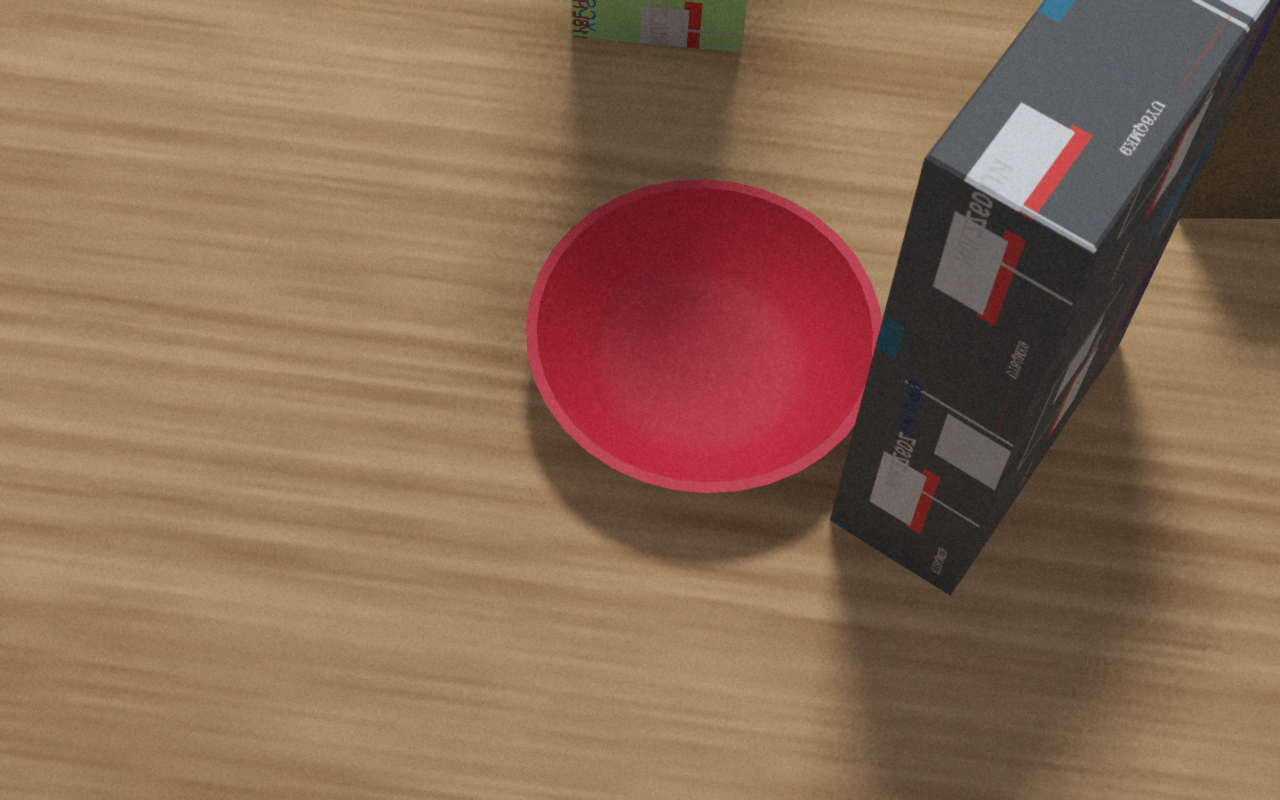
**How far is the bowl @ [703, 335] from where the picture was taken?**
The distance between the camera and the bowl @ [703, 335] comes out to 60.0 centimetres.

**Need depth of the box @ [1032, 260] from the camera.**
The depth of the box @ [1032, 260] is 42.5 centimetres.

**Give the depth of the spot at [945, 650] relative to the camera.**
The distance from the camera to the spot at [945, 650] is 56.2 centimetres.

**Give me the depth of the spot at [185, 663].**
The photo places the spot at [185, 663] at a depth of 55.5 centimetres.

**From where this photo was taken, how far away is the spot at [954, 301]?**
In this image, the depth of the spot at [954, 301] is roughly 45.5 centimetres.

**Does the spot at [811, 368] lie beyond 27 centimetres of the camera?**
yes

